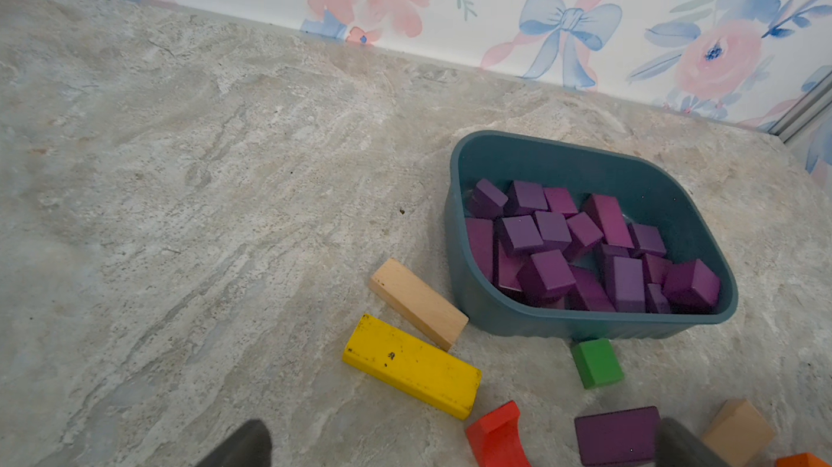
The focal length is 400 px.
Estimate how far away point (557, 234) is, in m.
0.343
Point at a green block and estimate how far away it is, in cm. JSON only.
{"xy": [599, 371], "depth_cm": 30.1}
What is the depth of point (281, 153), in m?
0.343
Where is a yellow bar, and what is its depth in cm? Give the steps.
Position in the image: (383, 351)
Edge pixels: (351, 335), (475, 397)
Apparent span = √((475 − 351)² + (397 − 335)²) = 139 px
Real span ≈ 8.9 cm
Depth = focal length × real span / apparent span = 400 × 8.9 / 139 = 25.6 cm
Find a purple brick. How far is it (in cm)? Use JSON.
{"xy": [615, 437], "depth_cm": 26.6}
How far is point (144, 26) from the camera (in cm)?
38.0
